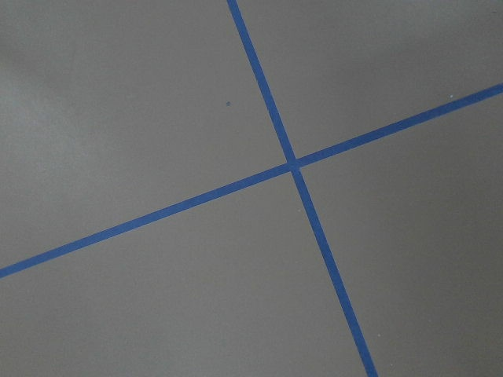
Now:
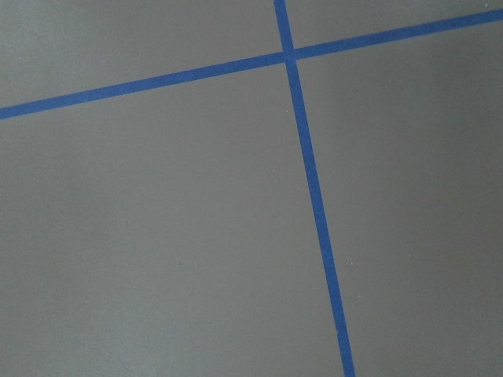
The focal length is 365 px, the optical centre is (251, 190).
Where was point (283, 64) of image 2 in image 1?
[289, 173]
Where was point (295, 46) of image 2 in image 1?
[297, 157]
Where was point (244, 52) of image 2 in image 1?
[256, 167]
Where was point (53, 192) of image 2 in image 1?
[114, 306]
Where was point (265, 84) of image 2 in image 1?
[277, 191]
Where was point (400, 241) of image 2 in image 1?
[419, 310]
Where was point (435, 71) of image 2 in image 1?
[420, 158]
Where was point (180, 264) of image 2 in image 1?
[228, 355]
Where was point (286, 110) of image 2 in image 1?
[298, 209]
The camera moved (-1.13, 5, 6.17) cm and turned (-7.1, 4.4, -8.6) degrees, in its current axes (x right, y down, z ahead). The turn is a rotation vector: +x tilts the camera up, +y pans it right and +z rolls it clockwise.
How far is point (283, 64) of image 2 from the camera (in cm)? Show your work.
Same point in image 1: (289, 173)
Lens distortion: small
With the camera's turn undone = (289, 173) rotated by (7.1, -4.4, 8.6) degrees = (267, 131)
Shift in y = 131 - 64 = 67 px
Pixels from centre = 131 - 190 = -59 px
Depth = (focal length * move down - pixels from centre * move ahead) / shift = (365 * 5 - (-59) * 6.17) / 67 = (1825 - (-364.03)) / 67 = 2189.03 / 67 = 32.7 cm
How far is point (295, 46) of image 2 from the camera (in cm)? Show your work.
Same point in image 1: (297, 157)
Lens distortion: small
With the camera's turn undone = (297, 157) rotated by (7.1, -4.4, 8.6) degrees = (277, 116)
Shift in y = 116 - 46 = 70 px
Pixels from centre = 116 - 190 = -74 px
Depth = (focal length * move down - pixels from centre * move ahead) / shift = (365 * 5 - (-74) * 6.17) / 70 = (1825 - (-456.58)) / 70 = 2281.58 / 70 = 32.6 cm
